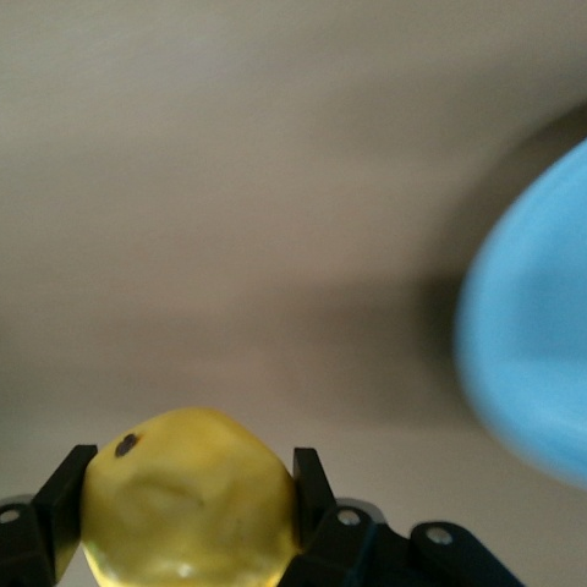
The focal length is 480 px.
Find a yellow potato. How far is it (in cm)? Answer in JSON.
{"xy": [190, 500], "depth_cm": 12.1}
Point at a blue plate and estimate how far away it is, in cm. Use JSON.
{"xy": [537, 314], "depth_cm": 22.5}
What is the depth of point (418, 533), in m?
0.105
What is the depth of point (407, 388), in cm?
26.9
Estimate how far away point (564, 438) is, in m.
0.240
